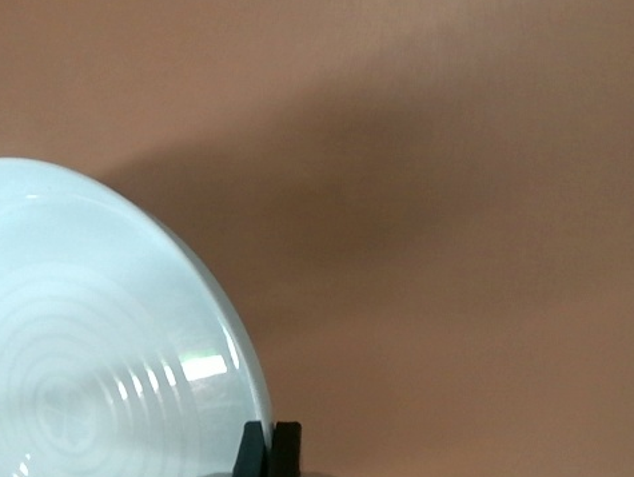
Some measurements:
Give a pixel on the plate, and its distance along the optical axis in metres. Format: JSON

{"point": [62, 365], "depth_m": 0.163}

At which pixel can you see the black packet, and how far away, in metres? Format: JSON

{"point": null, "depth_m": null}

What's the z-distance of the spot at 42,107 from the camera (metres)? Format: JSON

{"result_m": 0.349}

